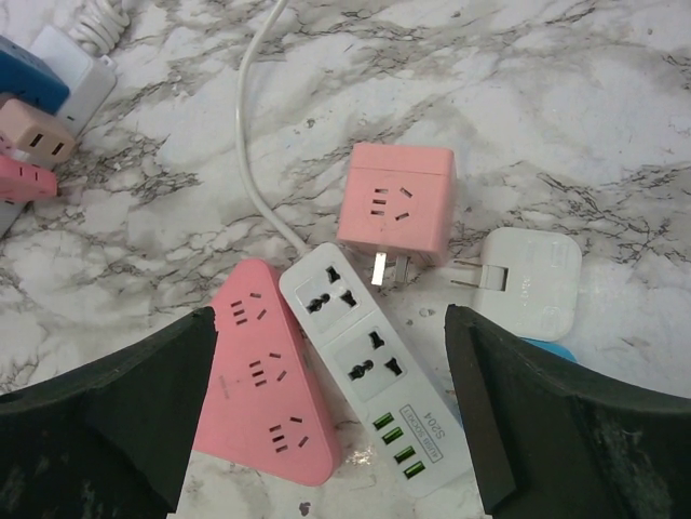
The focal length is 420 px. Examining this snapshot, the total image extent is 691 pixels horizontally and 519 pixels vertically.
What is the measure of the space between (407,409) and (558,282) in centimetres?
11.5

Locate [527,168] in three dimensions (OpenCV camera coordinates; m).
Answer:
(0.117, -0.062, 0.276)

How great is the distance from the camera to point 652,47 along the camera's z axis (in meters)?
0.265

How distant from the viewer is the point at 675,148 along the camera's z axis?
0.830ft

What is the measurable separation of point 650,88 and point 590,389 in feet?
0.888

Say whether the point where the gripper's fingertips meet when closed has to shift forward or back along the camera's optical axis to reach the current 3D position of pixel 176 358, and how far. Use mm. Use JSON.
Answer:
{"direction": "back", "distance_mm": 33}

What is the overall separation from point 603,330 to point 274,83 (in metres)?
0.295

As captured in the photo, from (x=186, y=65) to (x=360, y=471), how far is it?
1.174 ft

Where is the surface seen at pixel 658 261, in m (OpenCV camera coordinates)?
(0.183, -0.001, 0.247)

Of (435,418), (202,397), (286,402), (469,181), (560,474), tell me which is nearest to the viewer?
(560,474)

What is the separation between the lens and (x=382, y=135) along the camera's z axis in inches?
12.11

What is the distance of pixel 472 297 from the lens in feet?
0.898

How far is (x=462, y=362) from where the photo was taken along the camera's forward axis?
0.421 feet

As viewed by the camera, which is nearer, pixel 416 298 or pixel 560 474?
pixel 560 474

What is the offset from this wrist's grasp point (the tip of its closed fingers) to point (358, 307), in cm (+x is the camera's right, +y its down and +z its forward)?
(1.2, 0.8, 11.4)

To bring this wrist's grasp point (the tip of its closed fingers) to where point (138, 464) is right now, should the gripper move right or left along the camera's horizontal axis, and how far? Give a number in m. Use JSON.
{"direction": "left", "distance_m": 0.041}

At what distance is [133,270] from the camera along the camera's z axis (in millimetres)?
353

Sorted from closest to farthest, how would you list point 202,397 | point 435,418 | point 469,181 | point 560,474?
point 560,474, point 202,397, point 435,418, point 469,181

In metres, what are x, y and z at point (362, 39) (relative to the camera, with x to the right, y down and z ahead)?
(0.010, -0.171, 0.324)

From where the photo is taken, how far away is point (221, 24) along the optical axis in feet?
1.196

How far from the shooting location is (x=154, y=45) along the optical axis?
0.383 meters

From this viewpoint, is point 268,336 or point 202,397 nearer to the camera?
point 202,397

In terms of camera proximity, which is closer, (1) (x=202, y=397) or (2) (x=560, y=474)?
(2) (x=560, y=474)

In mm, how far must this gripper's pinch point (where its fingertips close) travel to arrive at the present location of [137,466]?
74

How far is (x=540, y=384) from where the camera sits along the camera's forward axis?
80mm

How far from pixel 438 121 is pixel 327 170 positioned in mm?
87

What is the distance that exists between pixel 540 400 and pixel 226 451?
0.768ft
